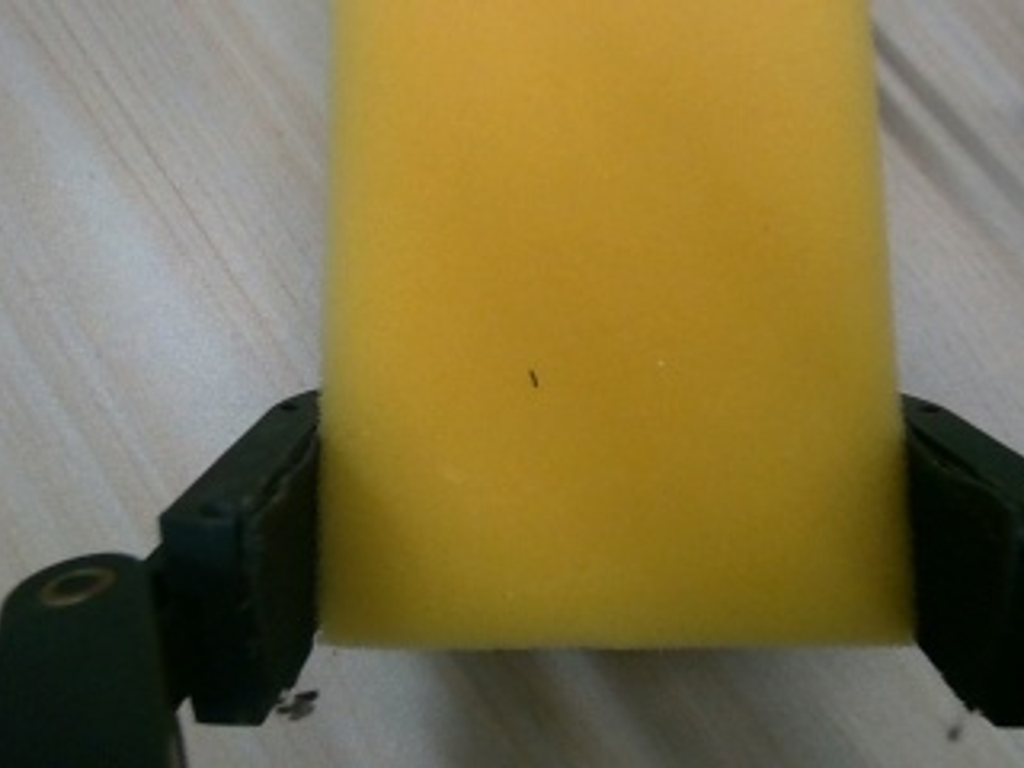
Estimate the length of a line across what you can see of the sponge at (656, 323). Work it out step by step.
Actual size ≈ 6.7 cm
Edge pixels: (324, 323), (888, 323)
Apparent size = 888 − 324 = 564 px
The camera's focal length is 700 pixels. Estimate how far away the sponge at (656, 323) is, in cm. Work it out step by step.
Depth = focal length × actual size ÷ apparent size = 700 × 6.7 ÷ 564 = 8.3 cm
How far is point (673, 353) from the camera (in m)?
0.081
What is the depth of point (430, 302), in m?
0.082
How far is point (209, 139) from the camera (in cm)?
12.3
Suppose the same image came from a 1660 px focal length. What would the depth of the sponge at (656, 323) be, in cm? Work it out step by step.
Depth = focal length × actual size ÷ apparent size = 1660 × 6.7 ÷ 564 = 19.7 cm
